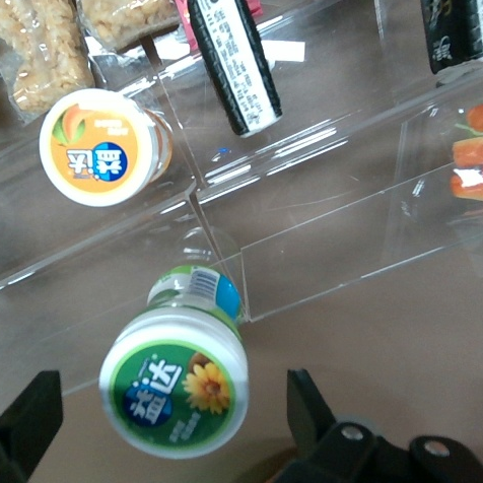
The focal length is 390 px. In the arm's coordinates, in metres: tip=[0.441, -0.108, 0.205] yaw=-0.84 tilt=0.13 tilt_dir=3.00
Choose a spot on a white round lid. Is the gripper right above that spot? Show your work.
White round lid: at (175, 391)
Where the gripper would land: (177, 374)
Gap right in the image: about 0.001 m
Gap up in the image: about 0.003 m
Image right, in the arm's axes = (cos(yaw), sin(yaw)) = (cos(-0.84), sin(-0.84)) = (0.667, -0.745)
Image up, in the arm's axes = (-sin(yaw), cos(yaw)) = (0.745, 0.667)
Move = gap right * image right + gap up * image up = 0.001 * (0.667, -0.745) + 0.003 * (0.745, 0.667) = (0.003, 0.001) m
Target = tip + move = (0.441, -0.108) + (0.003, 0.001) = (0.444, -0.107) m
Distance to move = sqrt(0.003^2 + 0.001^2) = 0.003 m
Lined up (within 0.02 m)? 0.003 < 0.02, so yes
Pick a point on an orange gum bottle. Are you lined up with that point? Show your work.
Orange gum bottle: at (102, 147)
Where the gripper would land: (177, 374)
Gap right in the image: about -0.039 m
Gap up in the image: about 0.090 m
Image right, in the arm's axes = (cos(yaw), sin(yaw)) = (cos(-0.84), sin(-0.84)) = (0.667, -0.745)
Image up, in the arm's axes = (-sin(yaw), cos(yaw)) = (0.745, 0.667)
Move = gap right * image right + gap up * image up = -0.039 * (0.667, -0.745) + 0.090 * (0.745, 0.667) = (0.041, 0.089) m
Target = tip + move = (0.441, -0.108) + (0.041, 0.089) = (0.482, -0.019) m
Distance to move = sqrt(0.041^2 + 0.089^2) = 0.098 m
Lined up (within 0.02 m)? 0.098 >= 0.02, so no
